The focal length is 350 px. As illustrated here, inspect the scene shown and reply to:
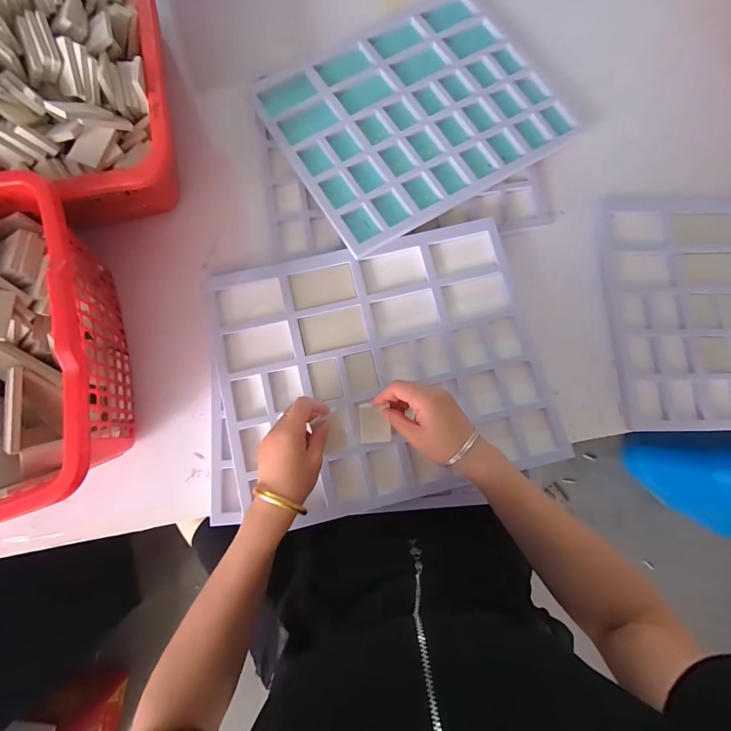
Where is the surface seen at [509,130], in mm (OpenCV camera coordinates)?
(218, -359, 534)

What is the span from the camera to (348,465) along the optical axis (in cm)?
45.8

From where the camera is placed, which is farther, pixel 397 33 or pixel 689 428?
pixel 397 33

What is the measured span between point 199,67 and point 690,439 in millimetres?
1314

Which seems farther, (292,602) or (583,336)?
(583,336)

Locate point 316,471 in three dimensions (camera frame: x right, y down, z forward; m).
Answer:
(-0.055, 0.115, 0.388)

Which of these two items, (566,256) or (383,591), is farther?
(566,256)

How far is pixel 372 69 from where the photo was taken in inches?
21.42

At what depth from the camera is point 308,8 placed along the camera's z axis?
54.1 centimetres

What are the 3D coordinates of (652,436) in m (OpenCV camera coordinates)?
(0.823, 0.203, 1.048)

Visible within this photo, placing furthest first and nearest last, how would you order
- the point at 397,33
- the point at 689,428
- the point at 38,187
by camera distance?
the point at 397,33 > the point at 689,428 > the point at 38,187

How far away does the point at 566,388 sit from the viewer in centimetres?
51.4

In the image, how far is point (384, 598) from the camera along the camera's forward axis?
392mm

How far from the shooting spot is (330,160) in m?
0.51

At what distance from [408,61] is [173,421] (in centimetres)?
66.1

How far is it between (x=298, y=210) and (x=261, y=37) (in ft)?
0.96

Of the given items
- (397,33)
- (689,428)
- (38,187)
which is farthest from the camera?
(397,33)

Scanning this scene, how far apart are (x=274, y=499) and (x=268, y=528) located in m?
0.03

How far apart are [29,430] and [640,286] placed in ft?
2.79

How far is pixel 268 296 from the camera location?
1.590 feet

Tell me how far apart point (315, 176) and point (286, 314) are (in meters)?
0.21

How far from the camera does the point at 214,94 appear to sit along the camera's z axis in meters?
0.54

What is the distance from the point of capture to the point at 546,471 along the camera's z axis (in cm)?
122.0
